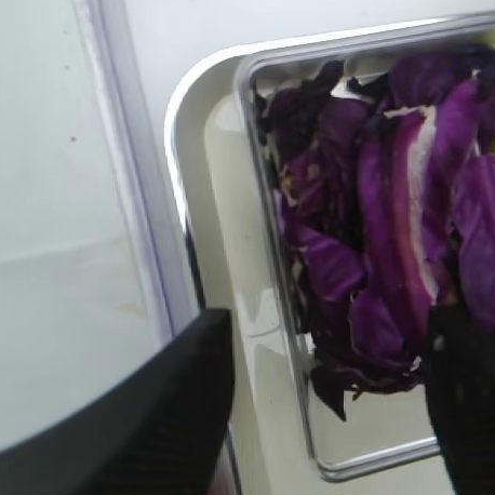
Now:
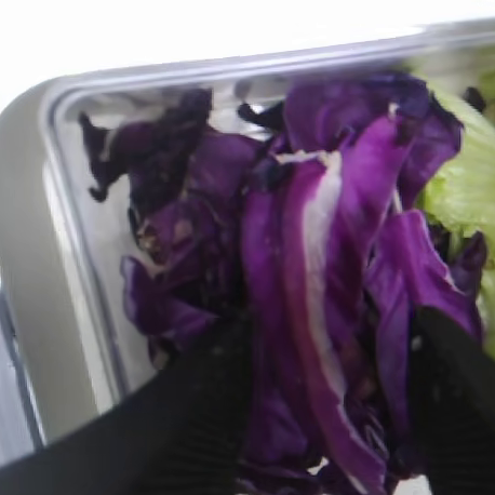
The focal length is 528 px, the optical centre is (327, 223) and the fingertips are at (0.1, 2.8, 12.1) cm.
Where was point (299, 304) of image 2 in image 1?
[404, 222]
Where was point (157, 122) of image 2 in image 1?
[300, 89]
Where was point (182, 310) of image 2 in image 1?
[310, 234]
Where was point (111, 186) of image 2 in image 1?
[268, 136]
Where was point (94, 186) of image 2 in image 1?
[259, 135]
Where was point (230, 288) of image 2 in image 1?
[346, 216]
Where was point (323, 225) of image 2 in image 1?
[423, 160]
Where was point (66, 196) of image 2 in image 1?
[249, 139]
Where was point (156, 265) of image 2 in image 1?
[292, 199]
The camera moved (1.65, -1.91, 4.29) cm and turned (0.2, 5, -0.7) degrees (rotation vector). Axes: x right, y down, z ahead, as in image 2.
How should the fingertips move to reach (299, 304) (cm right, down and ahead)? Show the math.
Same point in image 1: (404, 222)
Lens distortion: small
Corrected for the turn = (404, 222) rotated by (-0.2, -5, 0.7) degrees = (357, 224)
Shift in y = 224 - 304 = -80 px
Pixels from centre = 224 - 223 = 1 px
Depth = (focal length * move down - pixels from centre * move ahead) / shift = (528 * (-1.91) - 1 * 4.29) / (-80) = (-1008.48 - 4.29) / (-80) = -1012.77 / (-80) = 12.7 cm
Right of the camera = (x - centre x) * depth / focal length = (299 - 327) * 12.7 / 528 = -0.7 cm
Down from the camera = (y - centre y) * depth / focal length = (304 - 223) * 12.7 / 528 = 1.9 cm
From the fingertips = (right, down, depth) - fingertips = (-0.7, 1.9, 12.7) - (0.1, 2.8, 12.1) = (-0.8, -0.9, 0.6) cm
Between the fingers? maybe
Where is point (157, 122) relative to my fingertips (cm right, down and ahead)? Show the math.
Same point in image 1: (300, 89)
Lens distortion: small
Corrected for the turn = (300, 89) rotated by (-0.2, -5, 0.7) degrees = (255, 89)
Shift in x = 255 - 157 = 98 px
Pixels from centre = 255 - 327 = -72 px
Depth = (focal length * move right - pixels from centre * move ahead) / shift = (528 * 1.65 - (-72) * 4.29) / 98 = (871.2 - (-308.88)) / 98 = 1180.08 / 98 = 12.0 cm
Right of the camera = (x - centre x) * depth / focal length = (157 - 327) * 12.0 / 528 = -3.9 cm
Down from the camera = (y - centre y) * depth / focal length = (122 - 223) * 12.0 / 528 = -2.3 cm
From the fingertips = (right, down, depth) - fingertips = (-3.9, -2.3, 12.0) - (0.1, 2.8, 12.1) = (-4.0, -5.1, -0.1) cm
Between the fingers? no
